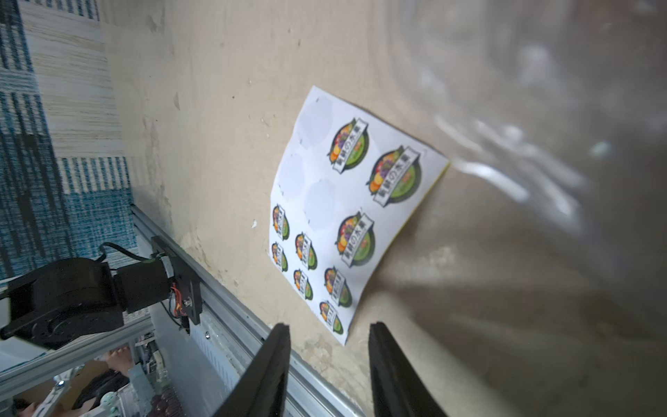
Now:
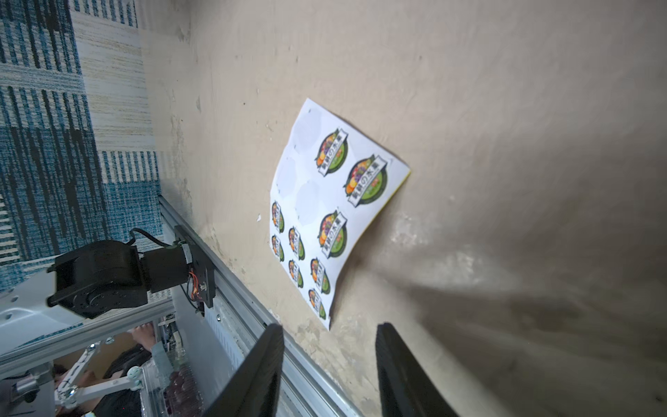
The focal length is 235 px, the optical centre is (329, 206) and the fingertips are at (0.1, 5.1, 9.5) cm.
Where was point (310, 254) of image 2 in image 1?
[324, 262]
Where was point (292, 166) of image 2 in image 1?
[298, 163]
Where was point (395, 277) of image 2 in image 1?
[431, 284]
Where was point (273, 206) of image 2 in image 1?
[274, 211]
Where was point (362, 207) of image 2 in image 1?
[393, 206]
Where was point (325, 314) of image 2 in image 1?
[342, 329]
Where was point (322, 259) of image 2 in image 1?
[341, 268]
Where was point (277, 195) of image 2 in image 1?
[280, 197]
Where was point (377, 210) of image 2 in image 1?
[412, 209]
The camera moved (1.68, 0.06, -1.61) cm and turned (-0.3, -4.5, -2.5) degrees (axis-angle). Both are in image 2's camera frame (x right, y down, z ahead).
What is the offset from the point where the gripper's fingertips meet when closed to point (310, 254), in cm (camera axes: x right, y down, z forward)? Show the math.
Match in image 1: (324, 262)
Lens distortion: small
Without the rotation = (324, 262) rotated by (0.3, 4.5, 2.5) degrees = (340, 261)
Parallax in x = 340 - 310 = 30 px
Pixels from centre = 340 - 329 = 11 px
Depth = (focal length * move right - pixels from centre * move ahead) / parallax = (235 * 1.68 - 11 * (-1.61)) / 30 = (394.8 - (-17.71)) / 30 = 412.51 / 30 = 13.8 cm
Right of the camera ~ -1.1 cm
Down from the camera ~ 2.6 cm
Offset = (right, down, depth) - fingertips = (-1.1, 2.6, 13.8) - (0.1, 5.1, 9.5) = (-1.2, -2.5, 4.3) cm
Would closing now pinch that exact spot? no
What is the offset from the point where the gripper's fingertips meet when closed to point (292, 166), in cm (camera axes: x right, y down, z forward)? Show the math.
Match in image 1: (298, 163)
Lens distortion: small
Without the rotation = (298, 163) rotated by (0.3, 4.5, 2.5) degrees = (319, 161)
Parallax in x = 319 - 292 = 27 px
Pixels from centre = 319 - 329 = -10 px
Depth = (focal length * move right - pixels from centre * move ahead) / parallax = (235 * 1.68 - (-10) * (-1.61)) / 27 = (394.8 - 16.1) / 27 = 378.7 / 27 = 14.0 cm
Right of the camera = (x - centre x) * depth / focal length = (292 - 329) * 14.0 / 235 = -2.2 cm
Down from the camera = (y - centre y) * depth / focal length = (166 - 206) * 14.0 / 235 = -2.4 cm
Offset = (right, down, depth) - fingertips = (-2.2, -2.4, 14.0) - (0.1, 5.1, 9.5) = (-2.3, -7.5, 4.5) cm
Would closing now pinch that exact spot? no
